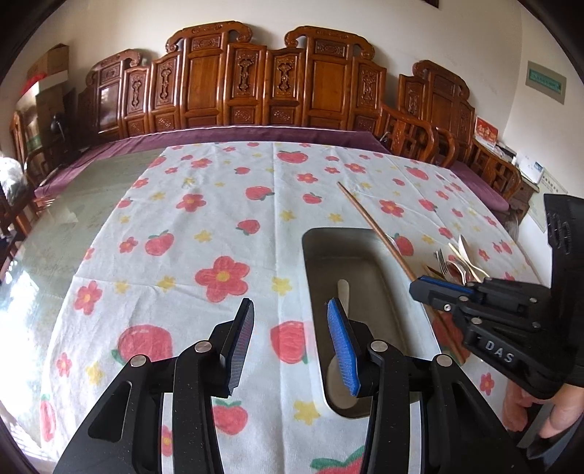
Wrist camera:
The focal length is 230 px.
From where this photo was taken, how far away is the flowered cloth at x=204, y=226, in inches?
That's 13.1 inches.
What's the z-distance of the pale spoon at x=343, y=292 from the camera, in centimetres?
The depth is 26.6 centimetres.
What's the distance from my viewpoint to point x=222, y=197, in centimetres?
About 39.0 centimetres from the camera.
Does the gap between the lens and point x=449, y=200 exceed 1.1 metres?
No
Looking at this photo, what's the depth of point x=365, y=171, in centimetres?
52.3 centimetres or so.
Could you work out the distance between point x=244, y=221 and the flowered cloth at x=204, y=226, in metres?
Roughly 0.063 metres in a straight line.
